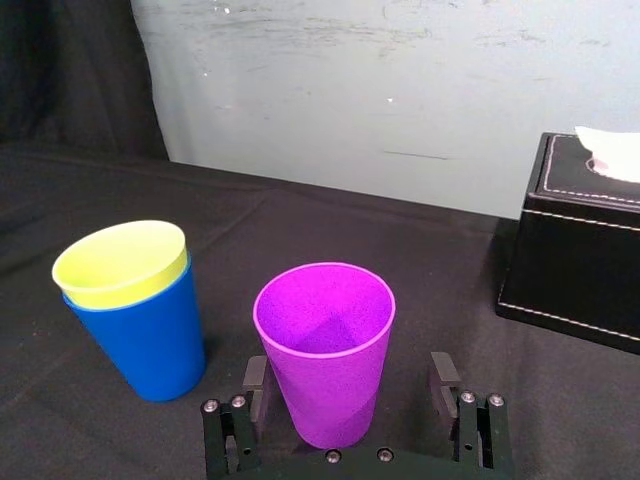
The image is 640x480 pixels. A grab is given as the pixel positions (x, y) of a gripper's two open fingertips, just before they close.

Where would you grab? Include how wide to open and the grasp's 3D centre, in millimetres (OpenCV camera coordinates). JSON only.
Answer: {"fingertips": [[52, 328], [212, 267]], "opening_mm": 85, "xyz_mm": [-102, 27, 216]}

